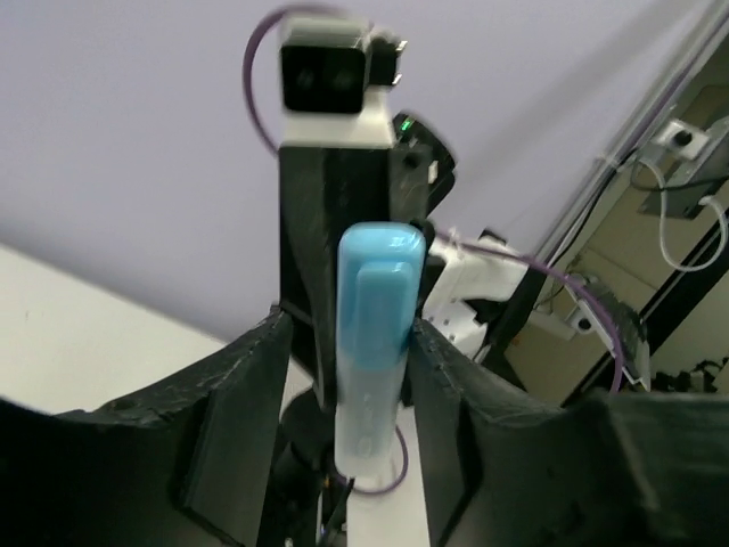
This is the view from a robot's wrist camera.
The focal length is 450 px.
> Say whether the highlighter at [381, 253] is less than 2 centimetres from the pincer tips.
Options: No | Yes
No
